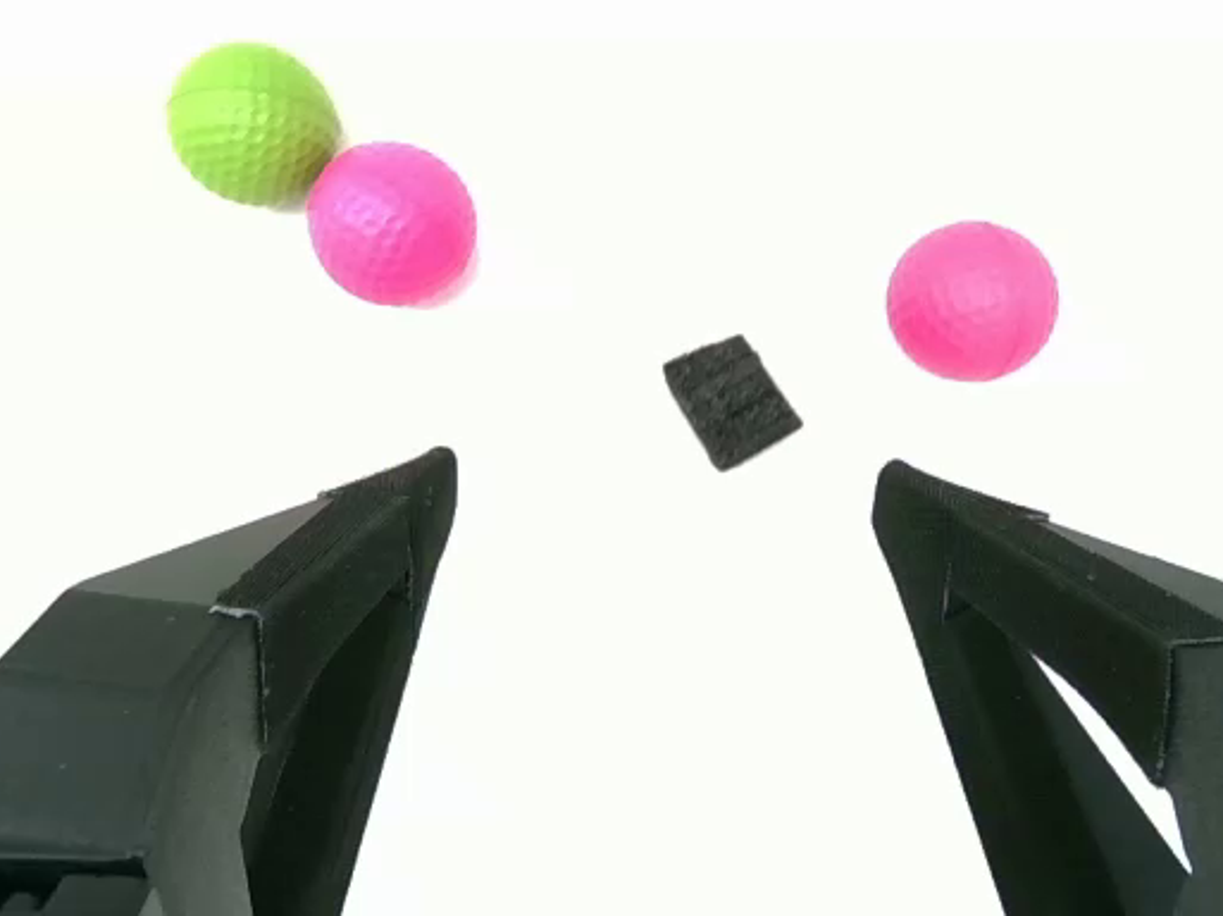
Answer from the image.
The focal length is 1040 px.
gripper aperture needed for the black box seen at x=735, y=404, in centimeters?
I'd estimate 2.5 cm.

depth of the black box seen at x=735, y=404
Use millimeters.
Roughly 266 mm.

